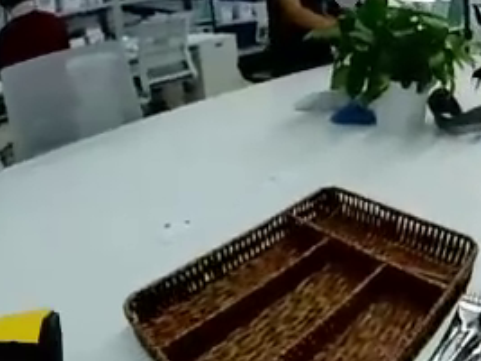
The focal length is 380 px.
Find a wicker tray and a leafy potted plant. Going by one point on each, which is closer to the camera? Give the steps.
Wicker tray: at (285, 331), depth ~ 37.2 cm
Leafy potted plant: at (397, 51), depth ~ 76.0 cm
Compare the depths: 37.2 < 76.0
Closer: wicker tray
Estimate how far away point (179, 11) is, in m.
5.117
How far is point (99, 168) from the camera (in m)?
0.805
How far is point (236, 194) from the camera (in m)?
0.671
